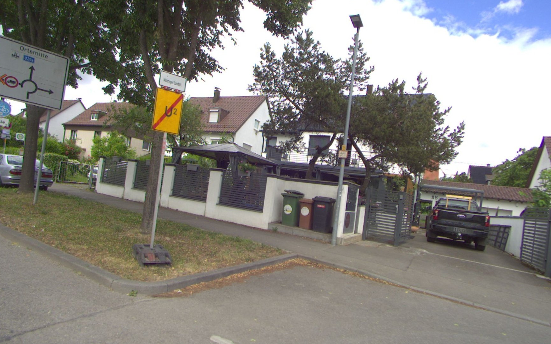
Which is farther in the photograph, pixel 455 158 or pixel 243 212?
pixel 455 158

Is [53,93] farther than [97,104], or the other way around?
[97,104]

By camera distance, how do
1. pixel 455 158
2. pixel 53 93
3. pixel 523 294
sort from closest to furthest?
pixel 523 294
pixel 53 93
pixel 455 158

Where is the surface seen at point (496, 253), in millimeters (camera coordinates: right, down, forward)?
(7979, 2847, 11322)

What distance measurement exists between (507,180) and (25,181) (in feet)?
126

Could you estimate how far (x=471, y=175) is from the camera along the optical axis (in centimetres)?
5873

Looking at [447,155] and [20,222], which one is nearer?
[20,222]

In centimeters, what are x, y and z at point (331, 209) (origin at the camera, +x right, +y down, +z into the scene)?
(167, 109, 937)

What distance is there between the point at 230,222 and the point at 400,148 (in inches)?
250

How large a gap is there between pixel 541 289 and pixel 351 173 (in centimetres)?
1220

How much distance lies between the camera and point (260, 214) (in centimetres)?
1026

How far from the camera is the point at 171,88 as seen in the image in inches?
191

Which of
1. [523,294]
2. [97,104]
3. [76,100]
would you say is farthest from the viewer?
[76,100]

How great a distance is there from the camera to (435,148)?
31.2 feet

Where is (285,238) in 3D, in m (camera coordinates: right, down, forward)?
(0.30, 1.82, 8.85)

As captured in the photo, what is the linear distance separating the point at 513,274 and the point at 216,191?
8.96 metres

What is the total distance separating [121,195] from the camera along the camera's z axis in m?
14.2

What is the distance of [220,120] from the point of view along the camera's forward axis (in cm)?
3247

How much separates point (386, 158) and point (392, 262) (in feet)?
11.3

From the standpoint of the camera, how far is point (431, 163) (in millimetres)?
9953

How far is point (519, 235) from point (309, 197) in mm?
7675

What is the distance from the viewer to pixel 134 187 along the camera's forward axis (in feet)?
45.7

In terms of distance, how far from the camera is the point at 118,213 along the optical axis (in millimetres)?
9424
